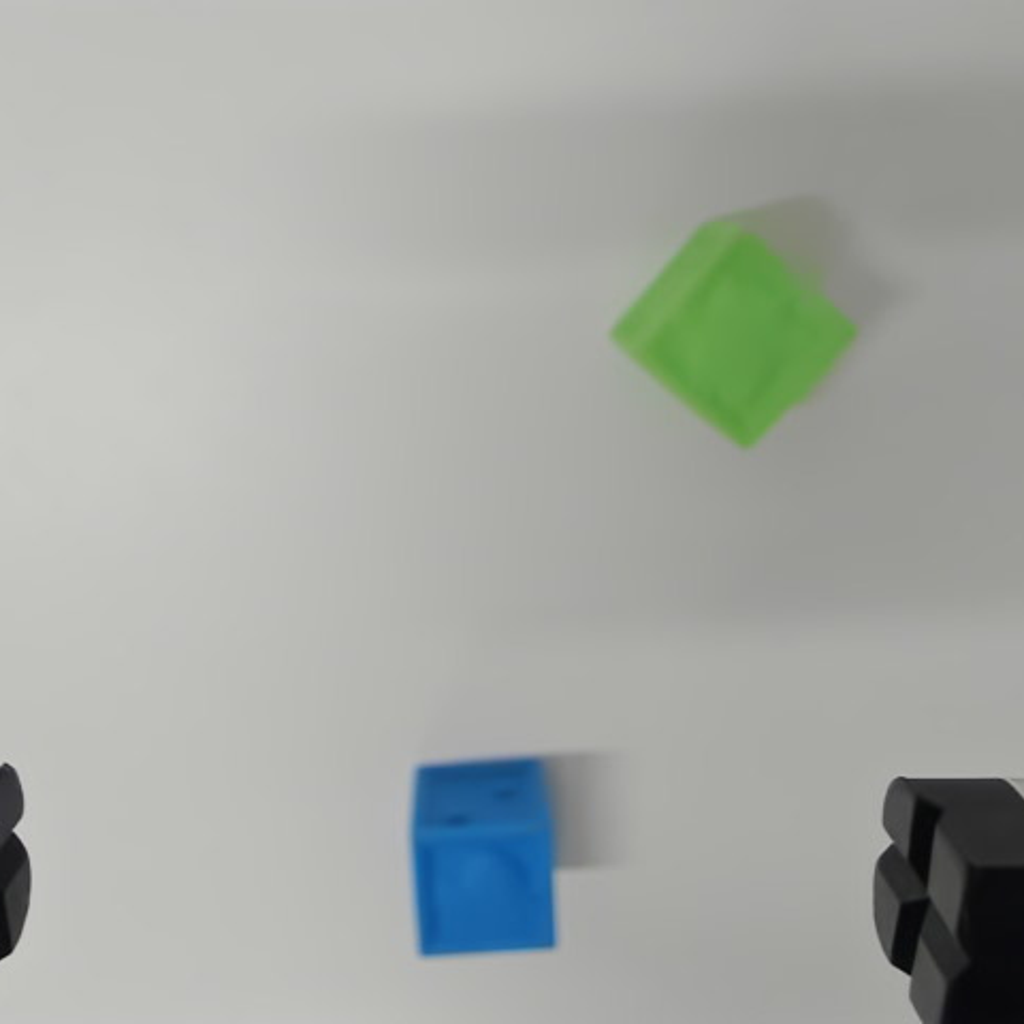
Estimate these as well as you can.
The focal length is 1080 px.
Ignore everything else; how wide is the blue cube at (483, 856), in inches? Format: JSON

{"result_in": 2.1}

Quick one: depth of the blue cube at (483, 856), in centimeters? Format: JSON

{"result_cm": 40.8}

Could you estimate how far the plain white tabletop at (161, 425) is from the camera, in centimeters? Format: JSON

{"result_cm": 41.4}

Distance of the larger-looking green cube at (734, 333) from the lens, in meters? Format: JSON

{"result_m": 0.362}

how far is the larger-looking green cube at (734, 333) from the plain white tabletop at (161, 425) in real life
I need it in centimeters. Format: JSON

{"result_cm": 21.5}

